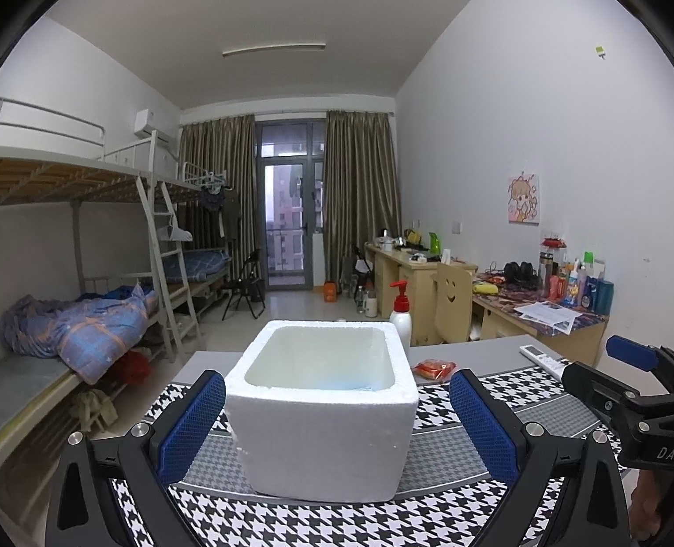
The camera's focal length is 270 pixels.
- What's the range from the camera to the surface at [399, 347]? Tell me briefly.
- It's about 0.29 m away.
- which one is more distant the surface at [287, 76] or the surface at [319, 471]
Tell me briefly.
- The more distant is the surface at [287, 76].
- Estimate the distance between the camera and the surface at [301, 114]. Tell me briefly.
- Around 3.65 m.
